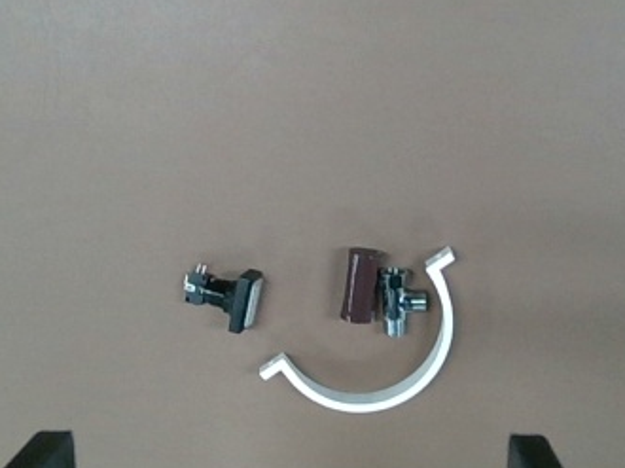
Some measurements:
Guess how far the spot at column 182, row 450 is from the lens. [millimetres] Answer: The camera is 688 millimetres from the spot at column 182, row 450.
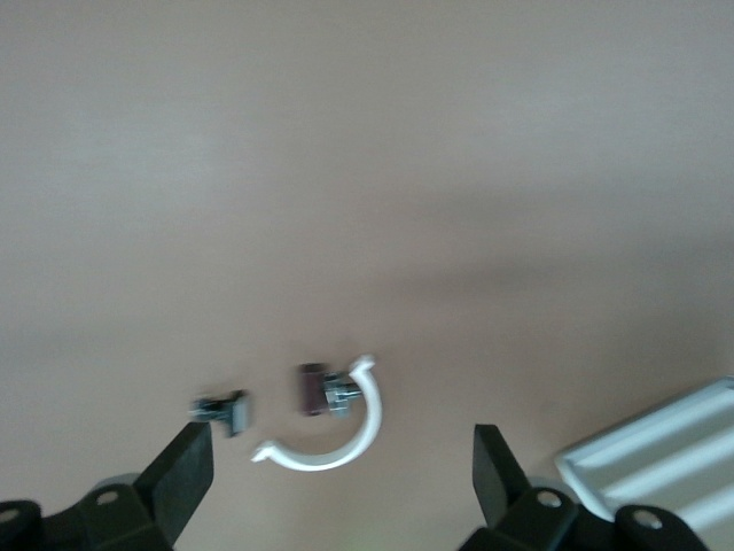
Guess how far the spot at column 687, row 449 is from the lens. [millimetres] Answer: The camera is 569 millimetres from the spot at column 687, row 449.
